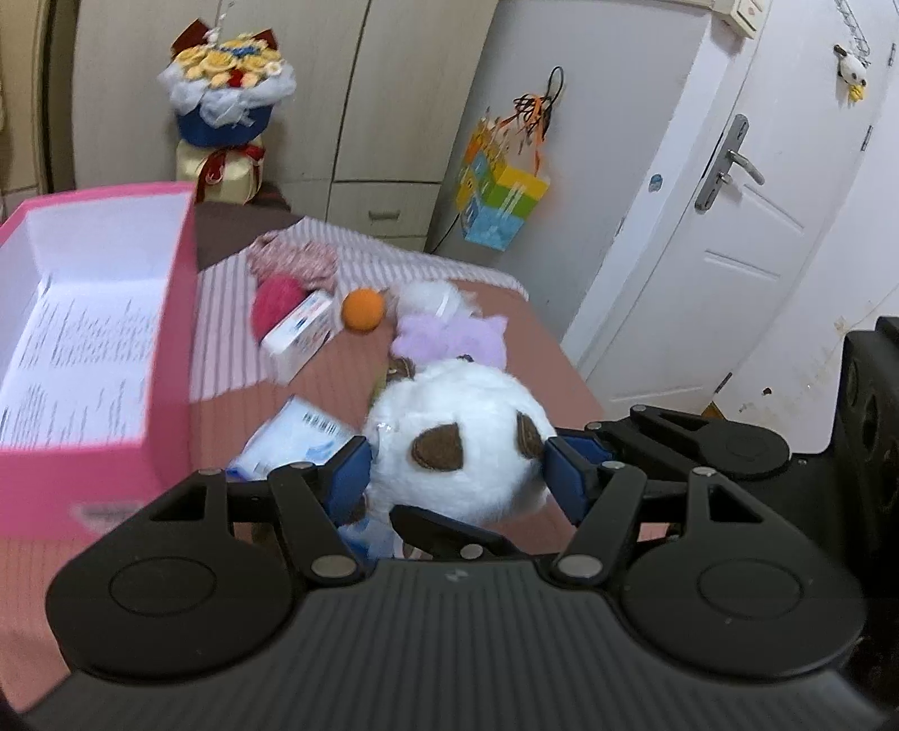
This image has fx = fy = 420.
<question>A laser rangefinder at the camera fires one pulse that strikes both the white fluffy toy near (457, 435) and the orange ball near (363, 305). Does the reflection off the white fluffy toy come back earlier?</question>
<answer>yes</answer>
<question>Rotate this picture by 180°. Which side is the pink ball near (279, 293) on relative to the white fluffy toy, right or left?</question>
<answer>right</answer>
<question>If the pink ball near (279, 293) must end up exactly halfway across the photo, which way does it travel, right or left?</question>
<answer>right</answer>
